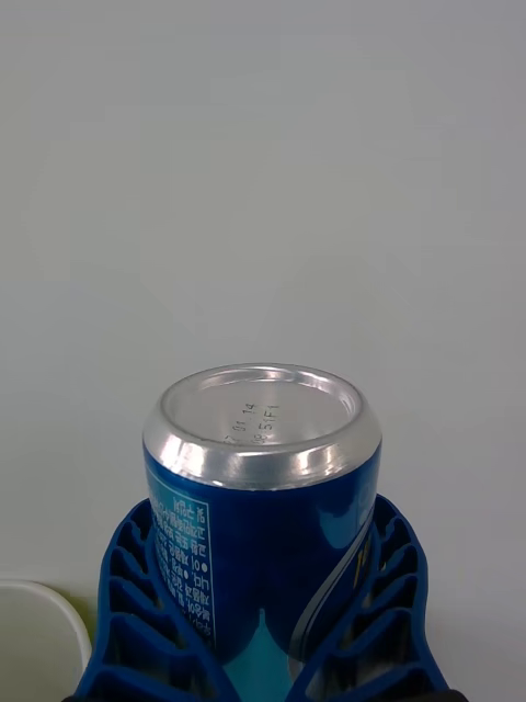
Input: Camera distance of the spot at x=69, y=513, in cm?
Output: 28.8
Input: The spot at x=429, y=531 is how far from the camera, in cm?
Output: 24.9
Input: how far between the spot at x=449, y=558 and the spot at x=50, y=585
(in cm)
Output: 27.8
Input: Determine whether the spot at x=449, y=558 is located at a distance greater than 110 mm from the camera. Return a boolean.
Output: True
